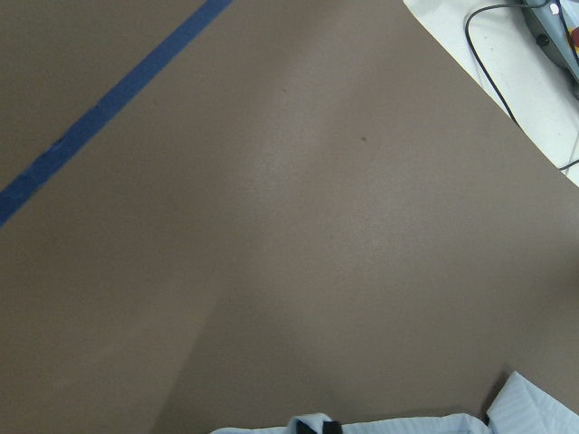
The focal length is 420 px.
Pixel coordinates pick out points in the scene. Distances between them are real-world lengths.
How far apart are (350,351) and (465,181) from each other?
0.502 ft

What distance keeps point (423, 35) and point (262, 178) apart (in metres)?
0.182

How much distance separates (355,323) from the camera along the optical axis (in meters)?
0.242

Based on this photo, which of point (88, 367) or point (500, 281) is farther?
point (500, 281)

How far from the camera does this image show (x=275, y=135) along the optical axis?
24.3 centimetres

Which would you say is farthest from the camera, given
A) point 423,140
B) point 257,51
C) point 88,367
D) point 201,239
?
point 423,140

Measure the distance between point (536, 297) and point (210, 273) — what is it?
0.247m

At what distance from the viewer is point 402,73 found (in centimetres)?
29.7

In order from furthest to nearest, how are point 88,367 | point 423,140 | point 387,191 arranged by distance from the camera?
1. point 423,140
2. point 387,191
3. point 88,367

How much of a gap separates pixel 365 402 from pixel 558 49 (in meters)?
0.540

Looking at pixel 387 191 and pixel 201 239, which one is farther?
pixel 387 191

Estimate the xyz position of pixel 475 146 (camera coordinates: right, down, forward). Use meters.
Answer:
(0.139, -0.055, 0.315)

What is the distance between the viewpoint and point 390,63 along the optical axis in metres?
0.294

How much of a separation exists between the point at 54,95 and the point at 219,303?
0.412ft

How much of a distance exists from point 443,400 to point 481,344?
49 mm

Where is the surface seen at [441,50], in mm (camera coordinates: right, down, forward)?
(115, -129, 320)

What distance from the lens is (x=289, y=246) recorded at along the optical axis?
0.233 meters

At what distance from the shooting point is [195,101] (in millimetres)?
226

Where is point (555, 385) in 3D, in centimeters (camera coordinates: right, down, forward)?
(19.1, 12.0, 30.2)

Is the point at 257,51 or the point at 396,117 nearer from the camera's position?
the point at 257,51

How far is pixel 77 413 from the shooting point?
0.175 metres

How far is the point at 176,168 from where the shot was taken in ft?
0.703

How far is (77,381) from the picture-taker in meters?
0.178
